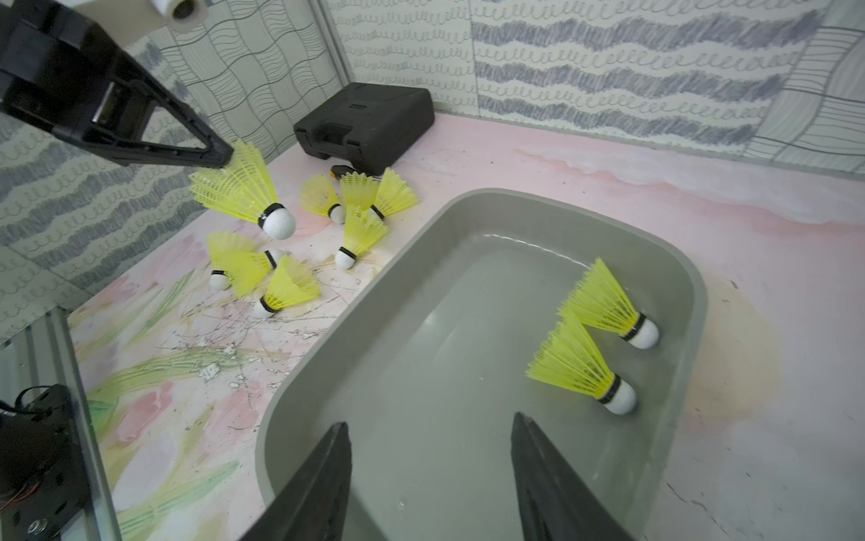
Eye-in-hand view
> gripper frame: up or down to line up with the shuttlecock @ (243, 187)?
Up
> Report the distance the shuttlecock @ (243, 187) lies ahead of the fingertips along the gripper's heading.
Approx. 7.3 in
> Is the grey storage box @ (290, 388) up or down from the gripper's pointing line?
Down
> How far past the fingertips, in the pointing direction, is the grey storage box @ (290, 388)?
Approx. 5.1 in
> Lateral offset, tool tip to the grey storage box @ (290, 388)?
4.8 in left
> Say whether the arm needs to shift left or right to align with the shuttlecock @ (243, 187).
Left
